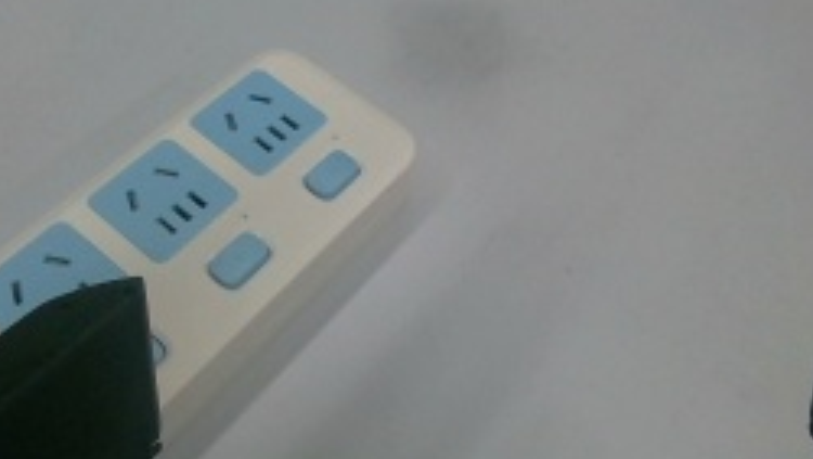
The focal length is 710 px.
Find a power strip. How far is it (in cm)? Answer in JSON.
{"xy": [235, 206], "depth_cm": 22.1}
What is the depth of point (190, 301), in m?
0.205
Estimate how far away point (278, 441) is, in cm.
21.9
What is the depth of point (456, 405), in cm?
23.1
